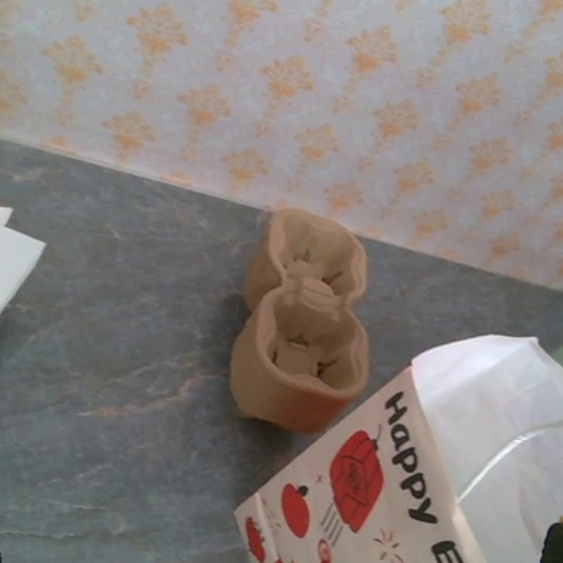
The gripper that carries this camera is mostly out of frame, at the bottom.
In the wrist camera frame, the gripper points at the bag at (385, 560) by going down.
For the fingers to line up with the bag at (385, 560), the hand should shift 61 millimeters right.
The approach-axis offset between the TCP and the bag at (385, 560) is 145 millimeters.
